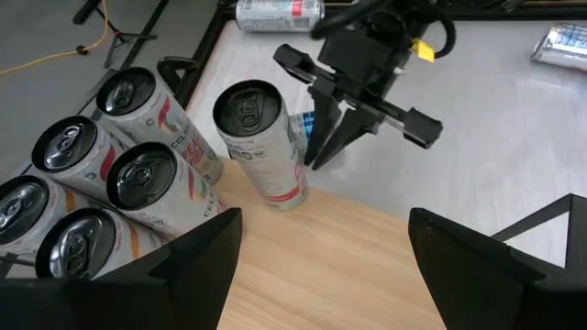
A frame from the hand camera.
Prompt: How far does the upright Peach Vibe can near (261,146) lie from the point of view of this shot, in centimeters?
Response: Around 22.5 cm.

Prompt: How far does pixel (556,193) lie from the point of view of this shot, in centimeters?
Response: Around 34.9 cm.

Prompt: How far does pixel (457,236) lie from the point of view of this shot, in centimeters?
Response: Around 8.0 cm.

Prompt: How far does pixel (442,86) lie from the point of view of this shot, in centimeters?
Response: Around 44.7 cm.

